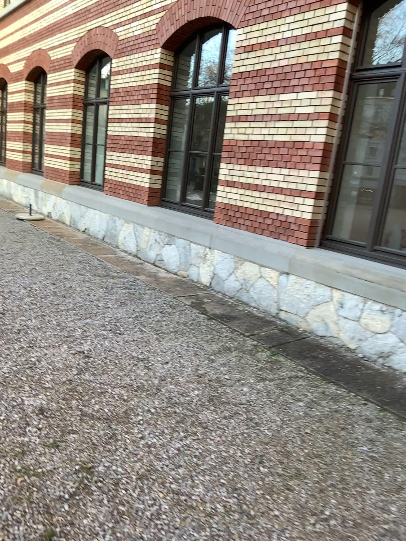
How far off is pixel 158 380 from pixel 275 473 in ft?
3.77

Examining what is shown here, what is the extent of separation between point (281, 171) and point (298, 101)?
73 centimetres

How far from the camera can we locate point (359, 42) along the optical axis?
436cm

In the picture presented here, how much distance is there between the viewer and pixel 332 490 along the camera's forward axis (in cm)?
233

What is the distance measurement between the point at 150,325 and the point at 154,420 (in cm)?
161

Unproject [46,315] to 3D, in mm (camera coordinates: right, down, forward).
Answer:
(-1481, 479, 4273)

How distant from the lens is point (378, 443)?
9.04 ft

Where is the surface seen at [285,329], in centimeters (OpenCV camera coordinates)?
(84, 66, 454)

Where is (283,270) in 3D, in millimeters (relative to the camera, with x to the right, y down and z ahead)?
(876, 64, 4852)

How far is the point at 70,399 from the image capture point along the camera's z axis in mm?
2873

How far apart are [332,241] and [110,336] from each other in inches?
98.8

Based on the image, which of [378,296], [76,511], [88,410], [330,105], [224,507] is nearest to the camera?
[76,511]

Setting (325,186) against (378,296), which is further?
(325,186)

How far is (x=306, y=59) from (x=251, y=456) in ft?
12.6

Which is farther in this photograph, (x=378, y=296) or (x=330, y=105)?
(x=330, y=105)

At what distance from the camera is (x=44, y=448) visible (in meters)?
2.38

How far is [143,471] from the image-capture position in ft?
7.53

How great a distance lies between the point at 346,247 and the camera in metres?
4.57

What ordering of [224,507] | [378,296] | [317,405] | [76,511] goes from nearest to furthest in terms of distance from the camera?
[76,511]
[224,507]
[317,405]
[378,296]

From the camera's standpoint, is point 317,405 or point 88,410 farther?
point 317,405

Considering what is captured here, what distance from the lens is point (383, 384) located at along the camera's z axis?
353 cm

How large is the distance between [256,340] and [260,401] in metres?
1.13

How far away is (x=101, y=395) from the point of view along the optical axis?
2969mm
